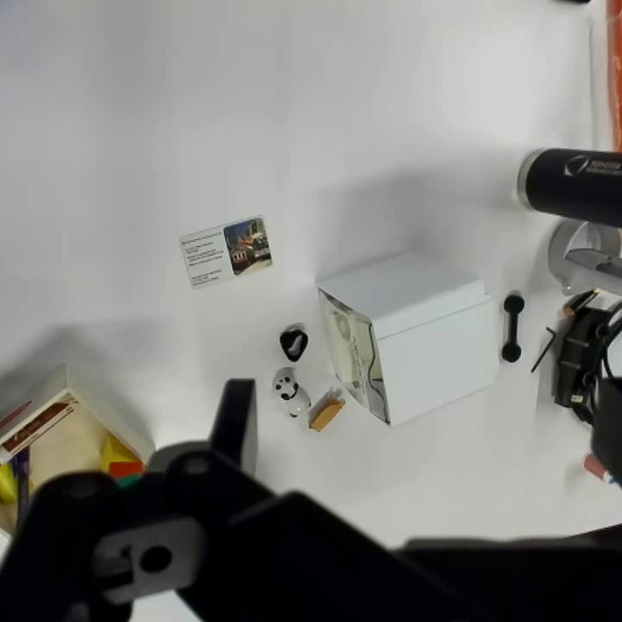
(1) Is the card near (225, 251) thinner than 0.8 inches in width? Yes or no?
Solution: No
(2) in the image, relative to the box near (409, 312), is the card near (225, 251) left or right?
Solution: Left
